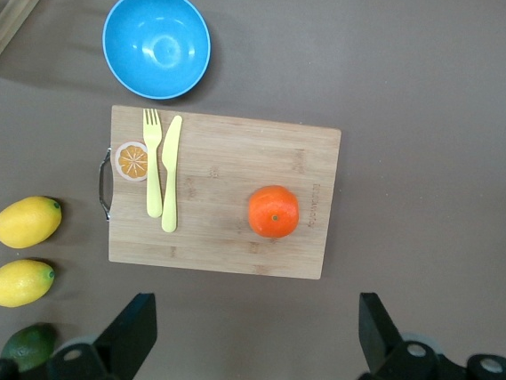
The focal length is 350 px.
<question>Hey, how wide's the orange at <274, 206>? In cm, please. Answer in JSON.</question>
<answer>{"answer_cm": 6.7}</answer>
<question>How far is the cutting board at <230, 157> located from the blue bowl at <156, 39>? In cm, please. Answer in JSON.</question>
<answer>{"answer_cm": 19.0}</answer>
